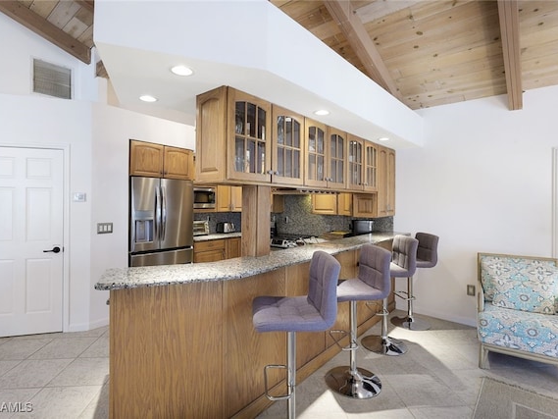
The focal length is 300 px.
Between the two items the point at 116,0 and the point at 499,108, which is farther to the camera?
the point at 499,108

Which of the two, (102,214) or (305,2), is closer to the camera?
(305,2)

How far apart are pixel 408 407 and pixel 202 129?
2.50 m

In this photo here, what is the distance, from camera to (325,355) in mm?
2788

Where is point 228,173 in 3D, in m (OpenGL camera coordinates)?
(-0.34, 0.24, -2.04)

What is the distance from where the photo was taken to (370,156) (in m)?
3.84

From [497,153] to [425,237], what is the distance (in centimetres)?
130

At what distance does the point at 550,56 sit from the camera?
296 cm

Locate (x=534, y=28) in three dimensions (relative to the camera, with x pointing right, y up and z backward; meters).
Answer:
(2.29, 1.62, -2.73)

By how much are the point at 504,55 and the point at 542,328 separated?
2419 millimetres

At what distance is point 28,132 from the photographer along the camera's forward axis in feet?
10.7

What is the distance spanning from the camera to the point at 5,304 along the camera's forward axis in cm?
322

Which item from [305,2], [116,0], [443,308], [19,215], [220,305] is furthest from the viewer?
[443,308]

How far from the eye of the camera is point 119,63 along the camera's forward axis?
1.71 m

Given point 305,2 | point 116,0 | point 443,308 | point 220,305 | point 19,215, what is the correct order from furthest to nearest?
point 443,308
point 19,215
point 305,2
point 220,305
point 116,0

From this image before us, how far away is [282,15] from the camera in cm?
189

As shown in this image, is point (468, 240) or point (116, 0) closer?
point (116, 0)

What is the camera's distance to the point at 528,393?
235 cm

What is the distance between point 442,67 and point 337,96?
68.9 inches

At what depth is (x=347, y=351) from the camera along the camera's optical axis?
9.87 feet

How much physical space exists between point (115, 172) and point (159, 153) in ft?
2.01

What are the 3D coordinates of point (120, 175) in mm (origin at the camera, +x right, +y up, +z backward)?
(-1925, 415, -3679)

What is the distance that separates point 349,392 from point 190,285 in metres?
1.51
